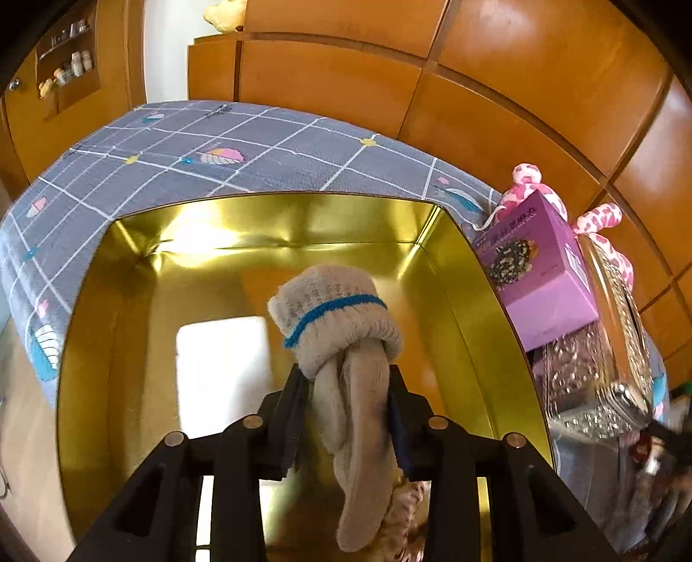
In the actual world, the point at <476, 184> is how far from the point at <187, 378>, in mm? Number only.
450
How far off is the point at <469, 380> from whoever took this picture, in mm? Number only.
181
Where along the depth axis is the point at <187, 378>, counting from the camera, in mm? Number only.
124
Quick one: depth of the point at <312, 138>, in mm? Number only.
339
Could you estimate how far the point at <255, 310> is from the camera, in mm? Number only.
180
